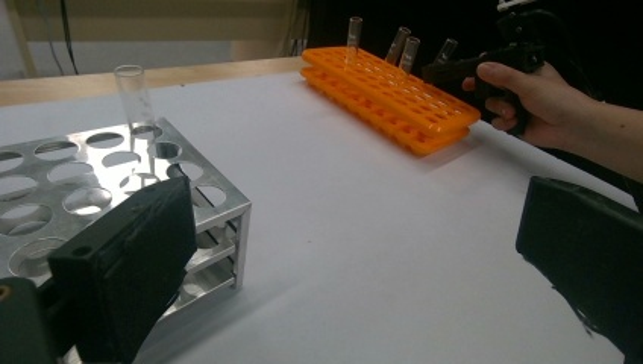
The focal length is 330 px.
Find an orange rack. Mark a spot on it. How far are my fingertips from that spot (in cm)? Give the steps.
Where the fingertips would meet: pixel (351, 200), depth ≈ 11.2 cm
Orange rack: pixel (407, 109), depth ≈ 38.9 cm
Forward = object depth - fingertip depth = 38.9 - 11.2 = 27.7 cm
Right of the fingertips ≈ 9.3 cm
Down from the fingertips ≈ -9.1 cm
Distance = sqrt(forward^2 + right^2 + down^2) = sqrt(27.7^2 + 9.3^2 + (-9.1)^2) = 30.6 cm
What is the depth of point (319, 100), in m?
0.471
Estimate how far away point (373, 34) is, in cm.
135.8
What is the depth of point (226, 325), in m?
0.192
